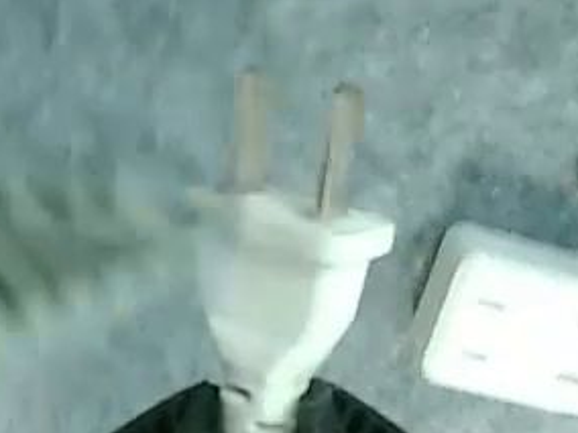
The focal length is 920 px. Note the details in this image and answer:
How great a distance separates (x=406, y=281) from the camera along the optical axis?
20.3cm

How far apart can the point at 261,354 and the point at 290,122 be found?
3.01 inches

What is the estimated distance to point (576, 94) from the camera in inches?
7.30

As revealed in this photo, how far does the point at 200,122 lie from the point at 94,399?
0.07 m

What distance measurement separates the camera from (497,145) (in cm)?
19.0

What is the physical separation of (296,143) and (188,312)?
47mm

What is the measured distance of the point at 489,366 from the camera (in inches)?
7.41

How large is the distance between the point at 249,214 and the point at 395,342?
92 mm

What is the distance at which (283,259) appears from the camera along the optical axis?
0.409 feet

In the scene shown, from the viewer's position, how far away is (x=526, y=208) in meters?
0.20

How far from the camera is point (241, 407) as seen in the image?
0.12 meters

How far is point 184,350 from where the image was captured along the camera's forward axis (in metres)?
0.21

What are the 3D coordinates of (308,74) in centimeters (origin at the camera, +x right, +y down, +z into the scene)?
(0.4, -2.9, 18.6)

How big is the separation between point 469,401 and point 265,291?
0.10 metres

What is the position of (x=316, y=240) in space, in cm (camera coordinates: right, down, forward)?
(0.4, 0.3, 12.4)

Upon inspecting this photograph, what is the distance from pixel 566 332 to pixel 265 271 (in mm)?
86

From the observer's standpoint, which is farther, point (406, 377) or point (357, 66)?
point (406, 377)

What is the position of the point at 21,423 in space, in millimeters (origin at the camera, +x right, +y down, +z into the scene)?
(-64, 49, 220)

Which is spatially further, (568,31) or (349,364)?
(349,364)

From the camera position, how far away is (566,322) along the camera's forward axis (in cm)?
18.4
